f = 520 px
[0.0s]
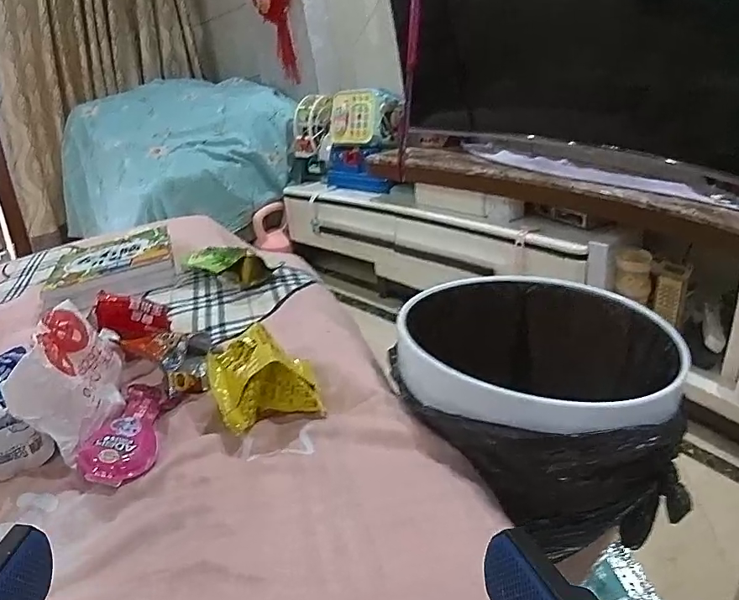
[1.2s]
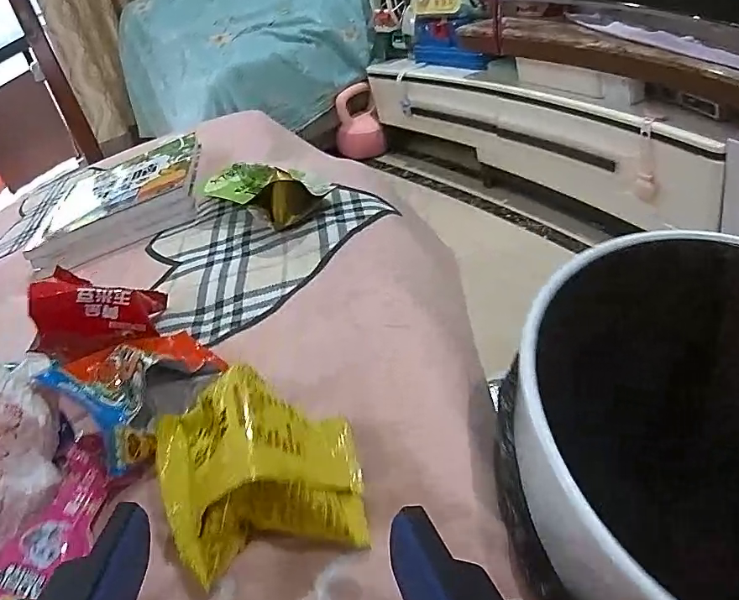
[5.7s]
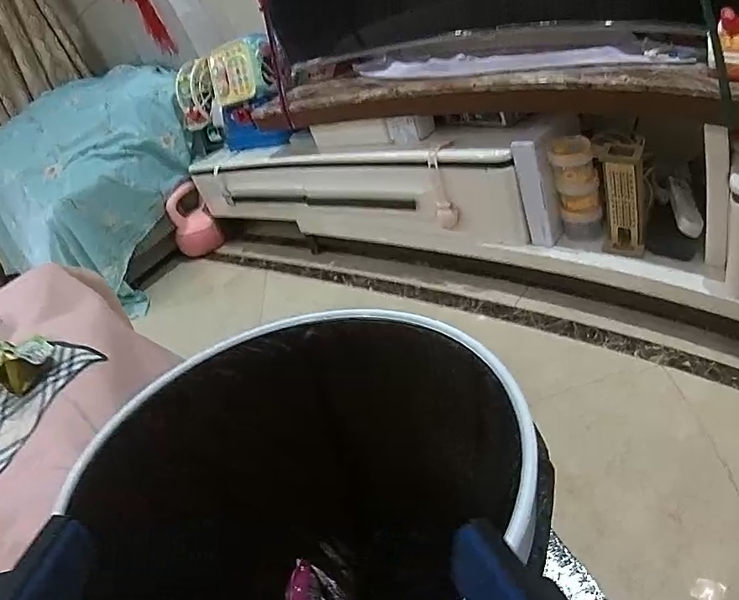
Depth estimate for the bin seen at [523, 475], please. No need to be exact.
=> Maybe 0.15 m.
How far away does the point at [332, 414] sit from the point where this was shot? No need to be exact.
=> Somewhere near 0.29 m.
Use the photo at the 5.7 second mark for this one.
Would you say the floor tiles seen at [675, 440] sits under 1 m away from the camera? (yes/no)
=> Yes
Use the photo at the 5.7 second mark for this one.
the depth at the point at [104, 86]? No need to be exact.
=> Depth: 1.75 m.
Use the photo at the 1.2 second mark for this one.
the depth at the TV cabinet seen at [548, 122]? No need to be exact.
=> Somewhere near 1.10 m.
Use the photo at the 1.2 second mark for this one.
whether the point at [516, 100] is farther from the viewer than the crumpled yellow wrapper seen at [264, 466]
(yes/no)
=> Yes
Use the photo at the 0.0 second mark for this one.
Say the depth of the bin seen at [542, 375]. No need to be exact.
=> It's about 0.43 m away.
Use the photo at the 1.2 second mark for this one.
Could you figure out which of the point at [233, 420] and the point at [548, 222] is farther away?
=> Probably the point at [548, 222].
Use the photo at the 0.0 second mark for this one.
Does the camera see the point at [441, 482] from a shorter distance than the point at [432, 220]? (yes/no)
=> Yes
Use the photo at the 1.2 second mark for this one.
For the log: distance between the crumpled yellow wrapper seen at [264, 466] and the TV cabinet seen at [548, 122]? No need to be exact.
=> Straight line: 1.16 m.
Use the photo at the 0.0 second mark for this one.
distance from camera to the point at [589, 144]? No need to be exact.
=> I'd estimate 1.20 m.
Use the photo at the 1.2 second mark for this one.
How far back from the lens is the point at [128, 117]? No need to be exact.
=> Roughly 2.17 m from the viewpoint.
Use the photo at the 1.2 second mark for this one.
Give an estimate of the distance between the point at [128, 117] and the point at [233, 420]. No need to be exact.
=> Straight line: 2.47 m.
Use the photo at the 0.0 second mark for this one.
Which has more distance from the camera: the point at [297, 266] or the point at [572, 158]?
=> It would be the point at [572, 158].
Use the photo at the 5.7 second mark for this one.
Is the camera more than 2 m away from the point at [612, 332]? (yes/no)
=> No
